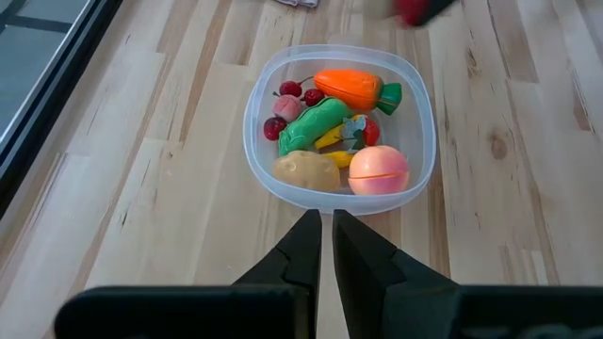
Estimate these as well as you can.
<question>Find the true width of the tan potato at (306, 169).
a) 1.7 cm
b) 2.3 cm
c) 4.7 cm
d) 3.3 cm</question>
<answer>d)</answer>
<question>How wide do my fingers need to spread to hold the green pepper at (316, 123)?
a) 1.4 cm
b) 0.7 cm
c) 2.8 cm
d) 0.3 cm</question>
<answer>c)</answer>
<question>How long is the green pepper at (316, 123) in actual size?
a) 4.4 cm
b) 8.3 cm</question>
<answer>b)</answer>
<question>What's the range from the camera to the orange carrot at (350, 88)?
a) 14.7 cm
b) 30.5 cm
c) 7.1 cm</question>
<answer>b)</answer>
